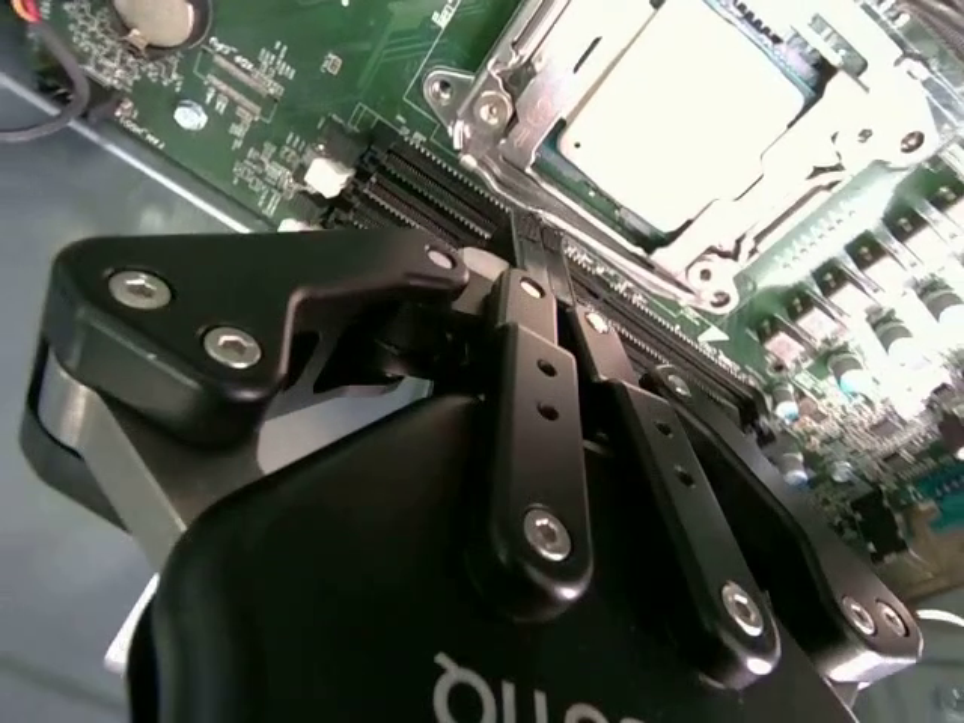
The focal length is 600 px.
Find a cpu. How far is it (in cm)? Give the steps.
Position in the image: (686, 113)
Opposite edges: (616, 64), (753, 180)
Apparent size = sqrt((753 - 616)^2 + (180 - 64)^2) = 180 px
Physical size: about 4.3 cm
Distance from the camera = focal length * physical size / apparent size = 600 * 4.3 / 180 = 14.3 cm
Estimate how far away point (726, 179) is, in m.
0.143
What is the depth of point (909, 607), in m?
0.197
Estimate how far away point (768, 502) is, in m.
0.105
